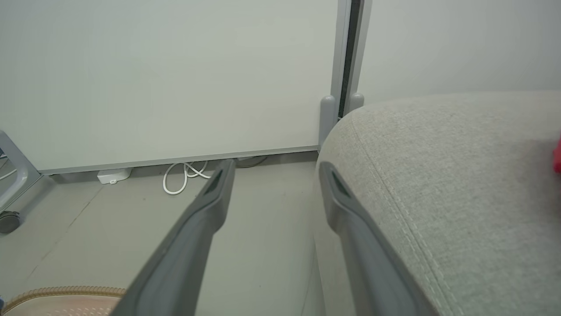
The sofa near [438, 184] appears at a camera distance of 0.163m.
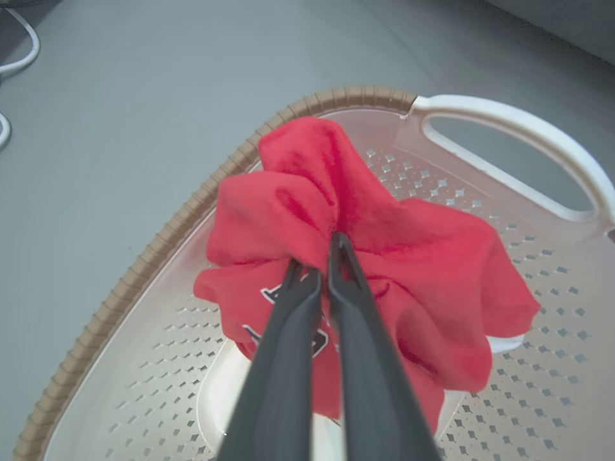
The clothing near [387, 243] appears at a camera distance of 0.100m.
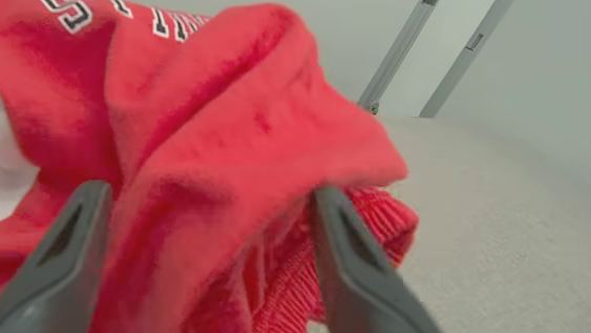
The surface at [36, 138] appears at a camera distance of 0.122m.
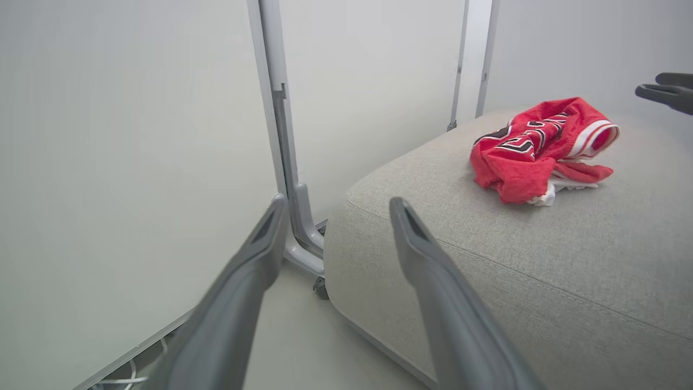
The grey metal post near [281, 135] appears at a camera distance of 0.649m.
